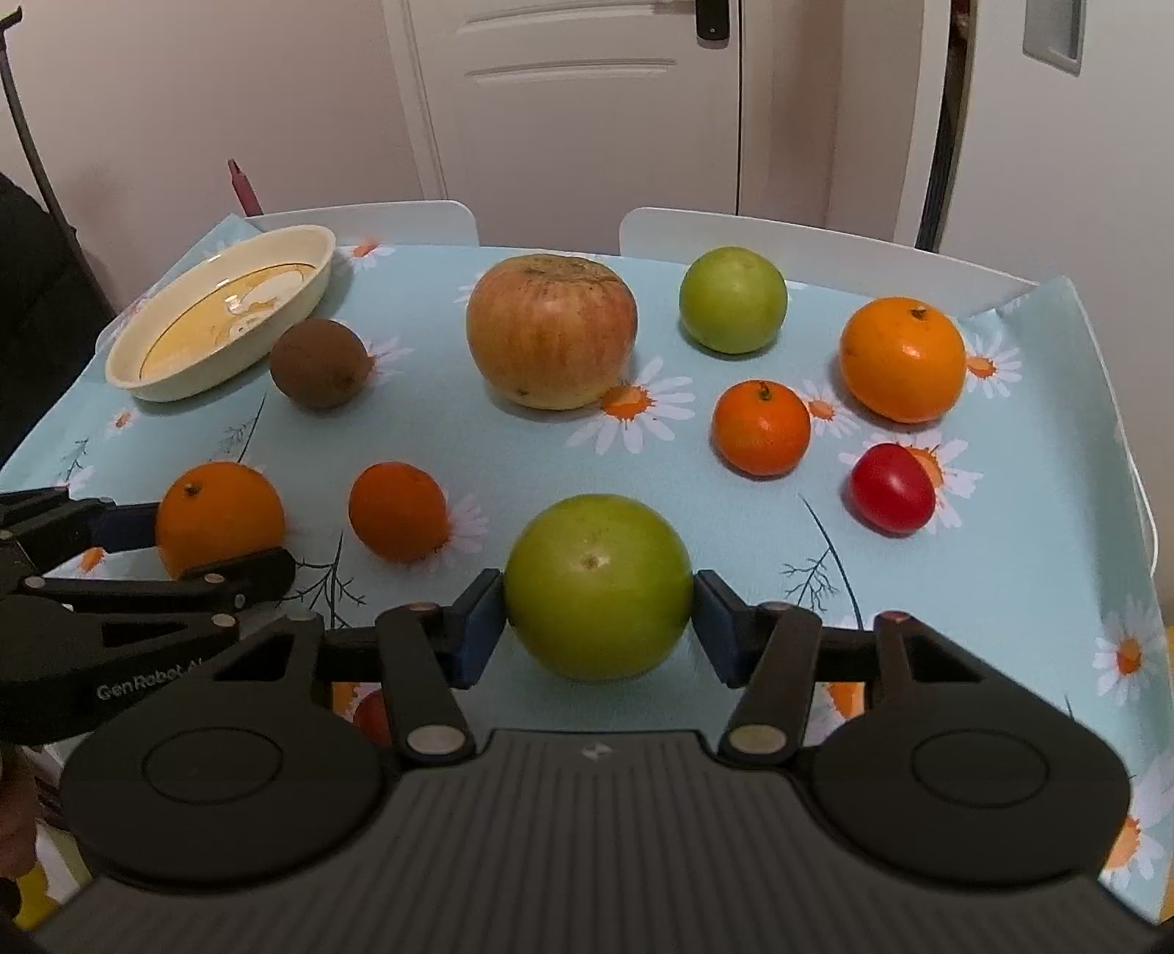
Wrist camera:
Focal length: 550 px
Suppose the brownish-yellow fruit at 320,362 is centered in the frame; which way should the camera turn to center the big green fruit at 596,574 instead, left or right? right
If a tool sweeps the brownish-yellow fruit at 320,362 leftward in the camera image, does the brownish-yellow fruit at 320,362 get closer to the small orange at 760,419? no
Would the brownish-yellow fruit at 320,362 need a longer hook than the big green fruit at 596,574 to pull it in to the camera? yes
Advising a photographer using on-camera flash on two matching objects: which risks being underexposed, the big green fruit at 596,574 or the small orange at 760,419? the small orange
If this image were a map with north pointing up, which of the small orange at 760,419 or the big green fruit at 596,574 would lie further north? the small orange
